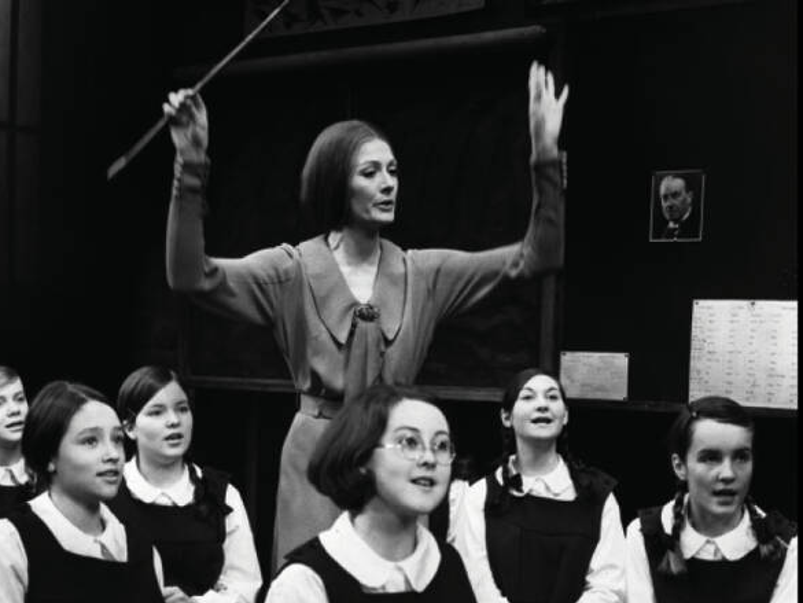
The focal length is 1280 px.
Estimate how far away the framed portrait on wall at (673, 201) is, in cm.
296.3
